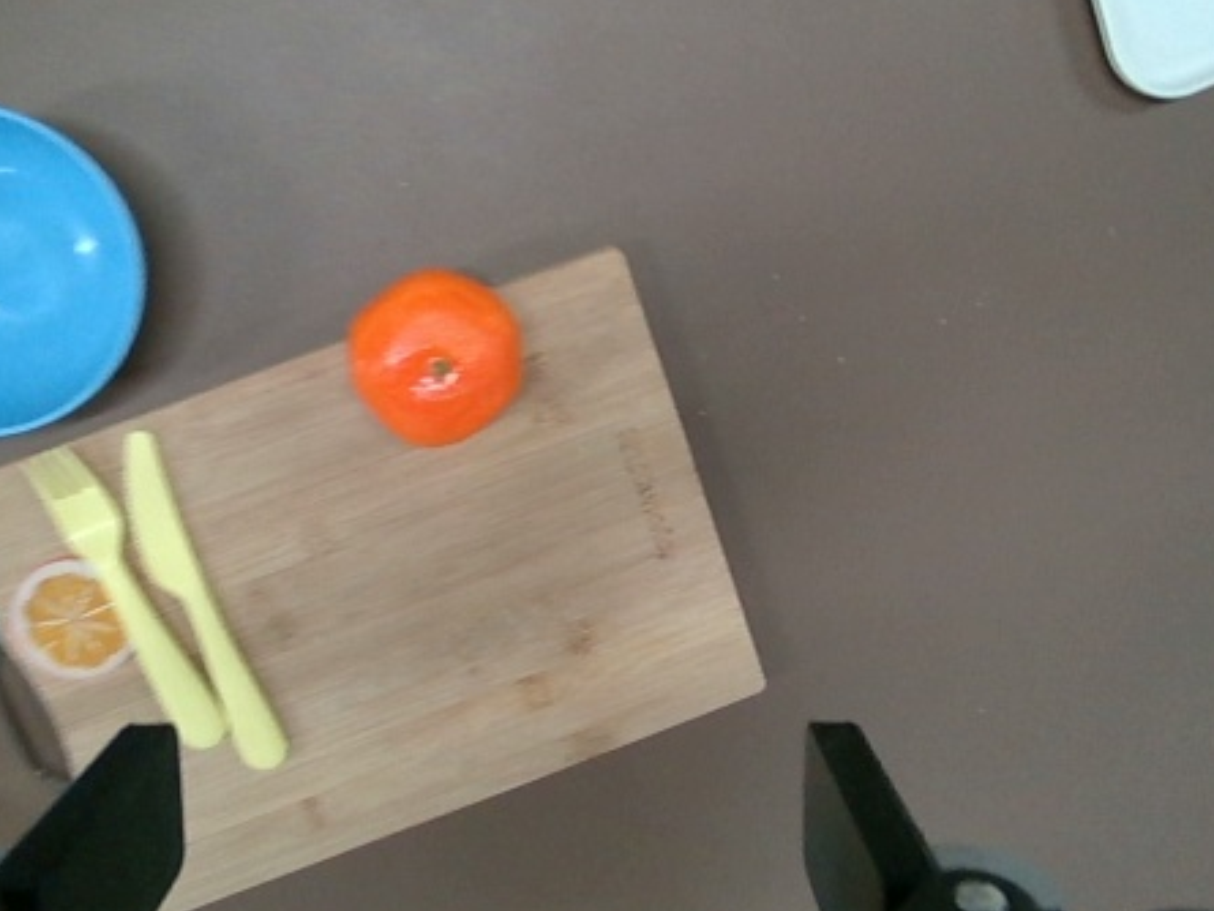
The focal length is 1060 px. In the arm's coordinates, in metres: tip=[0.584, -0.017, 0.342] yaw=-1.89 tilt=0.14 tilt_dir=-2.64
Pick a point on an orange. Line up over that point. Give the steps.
Orange: at (435, 347)
Spot straight below the gripper: (470, 381)
Offset right in the picture ≈ -0.015 m
Offset up in the picture ≈ 0.015 m
Picture right, in the arm's axes = (cos(yaw), sin(yaw)) = (cos(-1.89), sin(-1.89)) = (-0.314, -0.949)
Picture up, in the arm's axes = (-sin(yaw), cos(yaw)) = (0.949, -0.314)
Move = offset right × picture right + offset up × picture up = -0.015 × (-0.314, -0.949) + 0.015 × (0.949, -0.314) = (0.019, 0.010) m
Goal = tip + move = (0.584, -0.017) + (0.019, 0.010) = (0.603, -0.007) m
Length of the move = √(0.019² + 0.010²) = 0.021 m
Lined up to begin with (within 0.02 m)? 0.021 ≥ 0.02, so no
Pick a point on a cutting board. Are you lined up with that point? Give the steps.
Cutting board: at (473, 615)
Spot straight below the gripper: (470, 381)
Offset right in the picture ≈ -0.003 m
Offset up in the picture ≈ -0.126 m
Picture right, in the arm's axes = (cos(yaw), sin(yaw)) = (cos(-1.89), sin(-1.89)) = (-0.314, -0.949)
Picture up, in the arm's axes = (-sin(yaw), cos(yaw)) = (0.949, -0.314)
Move = offset right × picture right + offset up × picture up = -0.003 × (-0.314, -0.949) + (-0.126) × (0.949, -0.314) = (-0.119, 0.042) m
Goal = tip + move = (0.584, -0.017) + (-0.119, 0.042) = (0.465, 0.025) m
Length of the move = √((-0.119)² + 0.042²) = 0.126 m
Lined up (within 0.02 m)? 0.126 ≥ 0.02, so no
